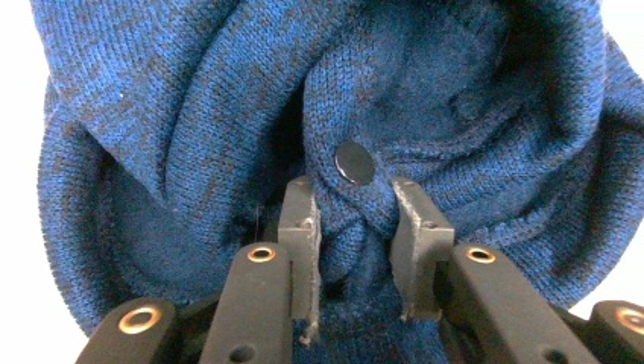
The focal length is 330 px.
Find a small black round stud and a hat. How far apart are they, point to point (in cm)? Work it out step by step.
Small black round stud: pixel (354, 163), depth ≈ 9.0 cm
Hat: pixel (190, 112), depth ≈ 8.6 cm
Gap in the image plane ≈ 4.5 cm
Depth gap = 9.0 − 8.6 = 0.4 cm
Total distance = √(gap in the image plane² + depth gap²) = √(4.5² + 0.4²) = 4.5 cm
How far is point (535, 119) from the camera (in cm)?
9.5
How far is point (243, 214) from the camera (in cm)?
9.7
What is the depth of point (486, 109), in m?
0.101
